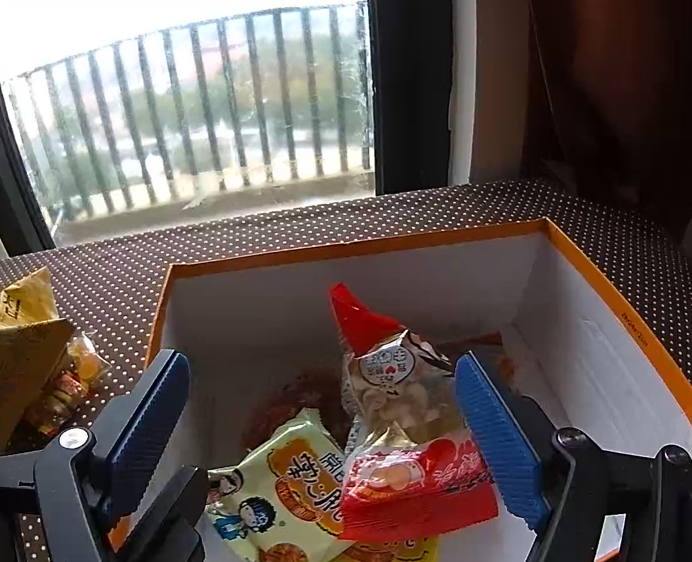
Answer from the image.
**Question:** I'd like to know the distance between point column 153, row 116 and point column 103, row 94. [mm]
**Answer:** approx. 103 mm

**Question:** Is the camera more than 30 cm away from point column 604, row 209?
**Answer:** yes

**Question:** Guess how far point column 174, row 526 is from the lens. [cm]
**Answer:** approx. 7.7 cm

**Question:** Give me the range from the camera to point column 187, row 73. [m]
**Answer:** approx. 0.568 m

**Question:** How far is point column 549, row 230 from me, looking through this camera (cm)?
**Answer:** approx. 27.4 cm

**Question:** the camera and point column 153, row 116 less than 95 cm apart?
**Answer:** yes

